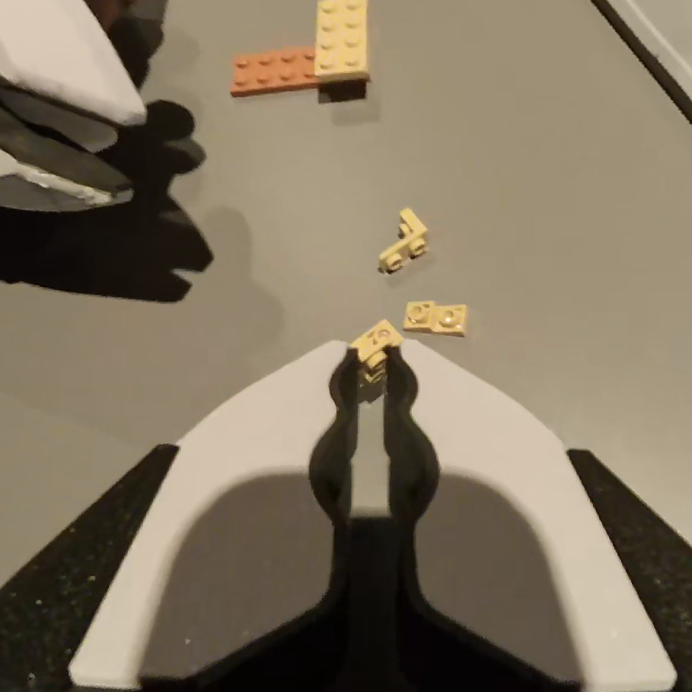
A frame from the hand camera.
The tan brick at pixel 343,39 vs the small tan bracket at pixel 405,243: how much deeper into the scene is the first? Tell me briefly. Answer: Roughly 28 millimetres.
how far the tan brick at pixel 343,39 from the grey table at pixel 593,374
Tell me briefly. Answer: Estimated: 131 millimetres.
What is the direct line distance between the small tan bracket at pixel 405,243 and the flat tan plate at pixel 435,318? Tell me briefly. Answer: Somewhere around 23 millimetres.
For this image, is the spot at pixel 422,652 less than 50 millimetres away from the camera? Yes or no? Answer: No.
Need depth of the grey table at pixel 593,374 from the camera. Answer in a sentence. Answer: It's about 157 millimetres away.
